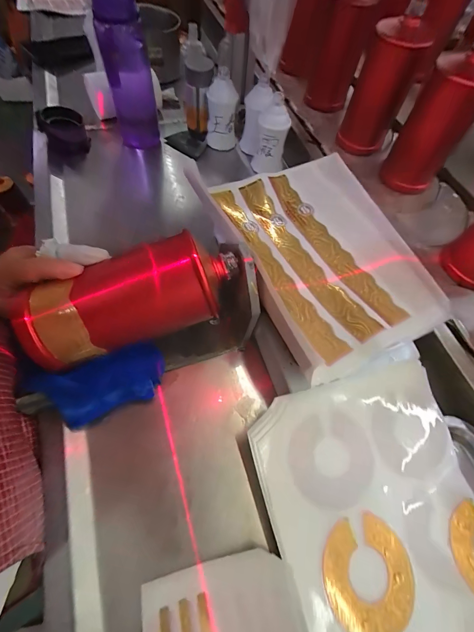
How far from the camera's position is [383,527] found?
272 mm

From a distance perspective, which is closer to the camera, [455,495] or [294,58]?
[455,495]

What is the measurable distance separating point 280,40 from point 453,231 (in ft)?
1.508

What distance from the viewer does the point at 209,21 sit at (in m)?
0.739

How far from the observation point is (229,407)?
0.315m

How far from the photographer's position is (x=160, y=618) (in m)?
0.233

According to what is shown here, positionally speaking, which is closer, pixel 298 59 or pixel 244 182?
pixel 244 182

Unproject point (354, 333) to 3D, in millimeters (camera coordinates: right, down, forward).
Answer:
(133, 20, 311)

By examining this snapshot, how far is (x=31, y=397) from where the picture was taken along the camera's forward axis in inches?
10.67

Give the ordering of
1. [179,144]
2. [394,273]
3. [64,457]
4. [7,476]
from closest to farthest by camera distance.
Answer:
[7,476]
[64,457]
[394,273]
[179,144]

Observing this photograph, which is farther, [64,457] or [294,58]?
[294,58]

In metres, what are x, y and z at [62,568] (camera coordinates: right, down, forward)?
(-0.152, 0.220, 0.241)

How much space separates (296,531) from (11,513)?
230 mm

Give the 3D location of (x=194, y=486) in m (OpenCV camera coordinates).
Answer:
(-0.044, 0.175, 0.282)

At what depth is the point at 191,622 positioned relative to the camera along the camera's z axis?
0.755ft

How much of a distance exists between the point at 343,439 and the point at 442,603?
159mm

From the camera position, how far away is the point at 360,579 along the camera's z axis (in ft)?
0.826

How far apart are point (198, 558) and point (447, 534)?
0.249 meters

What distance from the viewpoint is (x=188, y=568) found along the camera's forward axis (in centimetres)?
24.9

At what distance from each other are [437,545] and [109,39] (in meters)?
0.803

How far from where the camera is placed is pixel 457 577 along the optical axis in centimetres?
26.2

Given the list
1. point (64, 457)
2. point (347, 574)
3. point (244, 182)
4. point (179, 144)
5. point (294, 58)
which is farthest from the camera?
point (294, 58)

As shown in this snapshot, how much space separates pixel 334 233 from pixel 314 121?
336 millimetres
